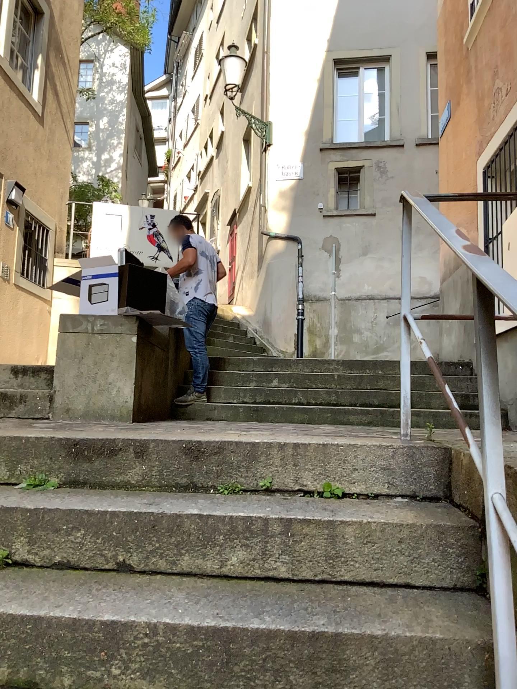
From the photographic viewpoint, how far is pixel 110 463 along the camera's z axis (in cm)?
193

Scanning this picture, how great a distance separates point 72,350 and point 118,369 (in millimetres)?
309

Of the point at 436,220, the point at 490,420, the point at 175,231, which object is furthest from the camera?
the point at 175,231

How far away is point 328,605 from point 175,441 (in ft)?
2.68

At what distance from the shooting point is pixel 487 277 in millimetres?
1061

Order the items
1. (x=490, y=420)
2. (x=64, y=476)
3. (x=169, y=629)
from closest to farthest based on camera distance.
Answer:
(x=490, y=420), (x=169, y=629), (x=64, y=476)

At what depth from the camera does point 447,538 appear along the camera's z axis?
5.00 feet

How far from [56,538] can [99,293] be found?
7.54 ft

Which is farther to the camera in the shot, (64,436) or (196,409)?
(196,409)

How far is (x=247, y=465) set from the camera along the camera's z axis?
190 cm

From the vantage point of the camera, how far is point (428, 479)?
73.0 inches

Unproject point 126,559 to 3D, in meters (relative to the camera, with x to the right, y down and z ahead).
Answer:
(-0.37, 0.60, 1.58)

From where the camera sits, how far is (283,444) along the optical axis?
76.4 inches

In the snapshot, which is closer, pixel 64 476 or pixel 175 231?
pixel 64 476

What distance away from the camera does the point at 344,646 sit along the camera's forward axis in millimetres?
1239

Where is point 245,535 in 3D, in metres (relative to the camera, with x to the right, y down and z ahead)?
(-0.04, 0.53, 1.56)

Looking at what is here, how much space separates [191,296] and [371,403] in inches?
68.8

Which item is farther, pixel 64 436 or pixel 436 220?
pixel 64 436

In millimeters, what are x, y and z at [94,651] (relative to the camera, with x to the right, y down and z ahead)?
(-366, 684, 1271)

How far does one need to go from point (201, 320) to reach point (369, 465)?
3180 millimetres

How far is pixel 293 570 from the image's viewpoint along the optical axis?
5.01 feet

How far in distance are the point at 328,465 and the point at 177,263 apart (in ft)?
10.8

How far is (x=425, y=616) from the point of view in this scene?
4.26ft
